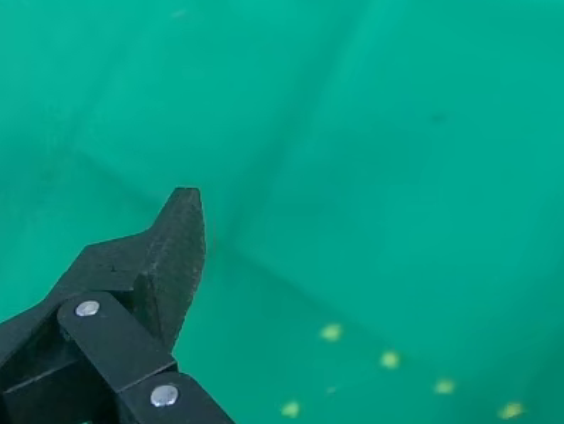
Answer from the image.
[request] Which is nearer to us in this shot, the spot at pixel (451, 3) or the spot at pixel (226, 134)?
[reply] The closer one is the spot at pixel (451, 3).
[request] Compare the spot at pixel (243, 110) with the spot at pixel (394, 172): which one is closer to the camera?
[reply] The nearer one is the spot at pixel (394, 172).
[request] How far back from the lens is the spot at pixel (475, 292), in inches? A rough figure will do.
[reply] About 18 inches.
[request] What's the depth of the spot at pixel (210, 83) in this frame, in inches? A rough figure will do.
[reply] About 25 inches.
